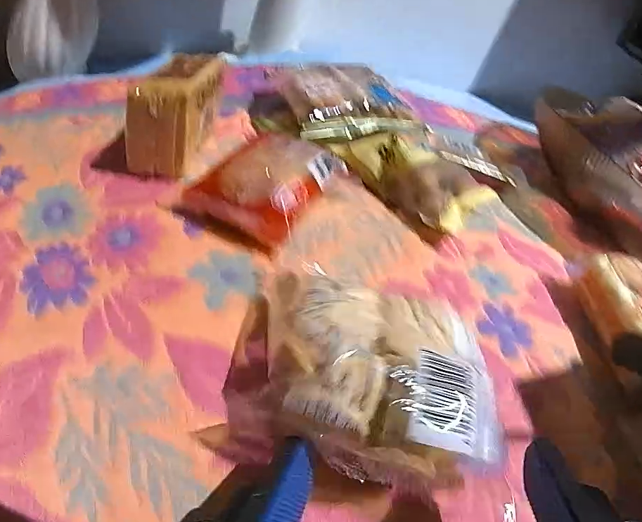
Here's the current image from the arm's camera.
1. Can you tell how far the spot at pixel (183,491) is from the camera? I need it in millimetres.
About 118mm.
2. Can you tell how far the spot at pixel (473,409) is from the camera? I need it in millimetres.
About 104mm.
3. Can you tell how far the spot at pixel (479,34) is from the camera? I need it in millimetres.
About 459mm.
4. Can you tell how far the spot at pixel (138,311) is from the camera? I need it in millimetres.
About 167mm.
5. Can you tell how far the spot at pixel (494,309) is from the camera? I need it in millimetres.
About 208mm.
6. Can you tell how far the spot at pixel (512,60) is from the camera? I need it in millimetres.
About 488mm.
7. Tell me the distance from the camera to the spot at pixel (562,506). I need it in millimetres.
About 68mm.
